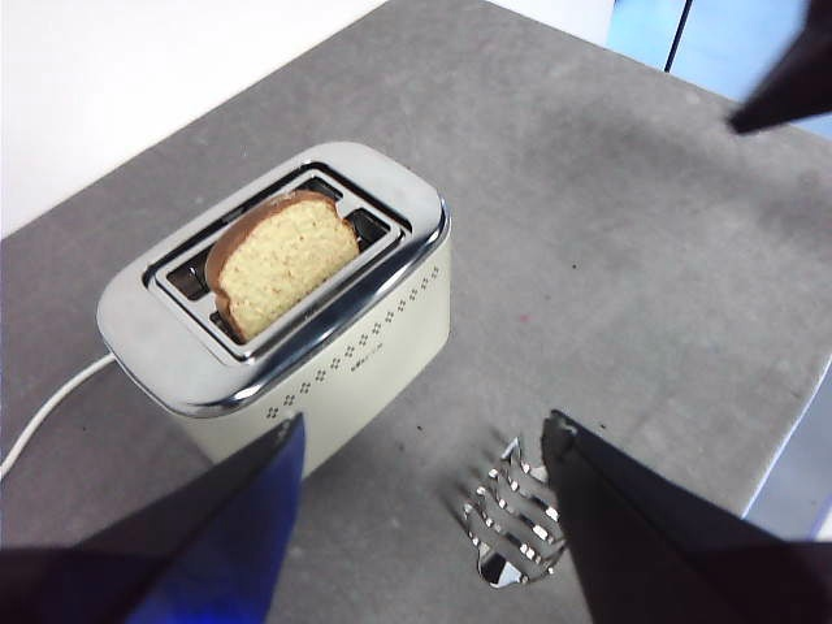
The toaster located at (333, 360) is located 281 mm from the end effector's fingertips.
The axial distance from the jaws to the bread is 268 mm.
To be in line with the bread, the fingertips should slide 90 mm left.
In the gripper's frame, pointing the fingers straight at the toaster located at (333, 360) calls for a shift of 64 mm left and 101 mm down.
